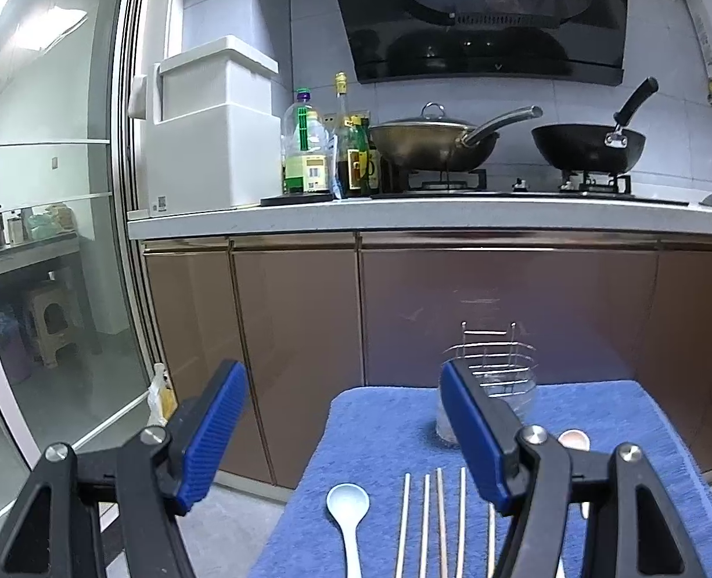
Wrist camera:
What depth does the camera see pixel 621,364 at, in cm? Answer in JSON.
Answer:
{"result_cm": 54.2}
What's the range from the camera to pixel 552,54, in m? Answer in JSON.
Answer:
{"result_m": 0.780}
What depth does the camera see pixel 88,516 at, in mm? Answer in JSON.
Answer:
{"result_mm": 57}
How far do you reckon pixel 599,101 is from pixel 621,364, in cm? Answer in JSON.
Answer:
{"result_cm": 86.1}
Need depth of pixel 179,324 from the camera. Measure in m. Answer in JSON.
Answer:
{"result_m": 0.759}
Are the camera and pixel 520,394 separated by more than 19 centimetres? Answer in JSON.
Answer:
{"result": true}
